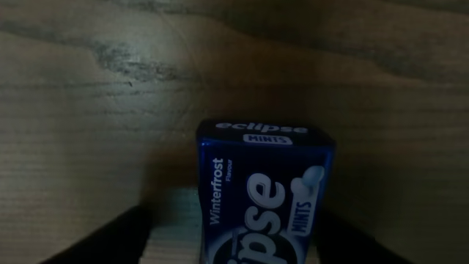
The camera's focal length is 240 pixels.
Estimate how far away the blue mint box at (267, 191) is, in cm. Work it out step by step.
Actual size ≈ 3.5 cm
Edge pixels: (198, 191), (323, 191)
Size in the image = 323 − 198 = 125 px
Depth = focal length × actual size / size in the image = 240 × 3.5 / 125 = 6.7 cm
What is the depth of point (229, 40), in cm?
8.0
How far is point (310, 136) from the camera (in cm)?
7.3
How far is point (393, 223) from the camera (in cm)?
10.1
